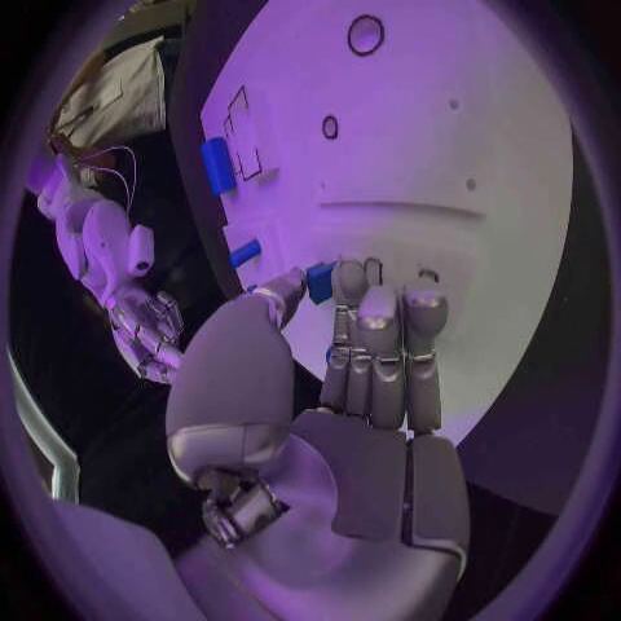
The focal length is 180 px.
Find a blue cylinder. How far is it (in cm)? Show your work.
Pixel: (238, 258)
Edge pixels: (230, 261), (259, 245)
Apparent span = sqrt((259 - 230)^2 + (261 - 245)^2) = 33 px
Actual span ≈ 3.7 cm
Distance = focal length * actual span / apparent span = 180 * 3.7 / 33 = 20.2 cm
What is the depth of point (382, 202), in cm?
9.2
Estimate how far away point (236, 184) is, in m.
0.197
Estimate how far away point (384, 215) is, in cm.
9.8
